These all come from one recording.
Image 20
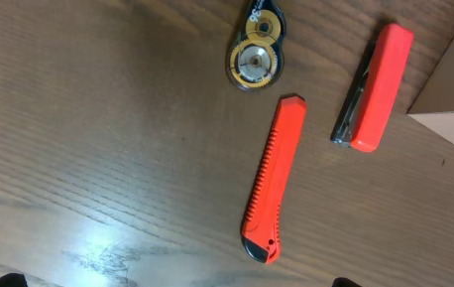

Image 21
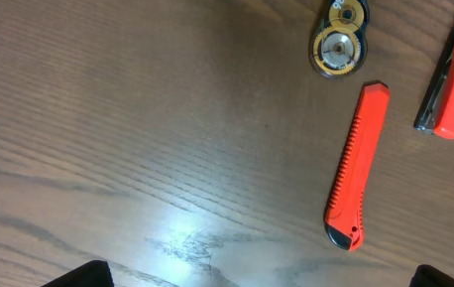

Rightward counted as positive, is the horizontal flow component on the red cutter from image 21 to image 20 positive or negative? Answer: negative
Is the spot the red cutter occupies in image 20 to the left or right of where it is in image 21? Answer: left
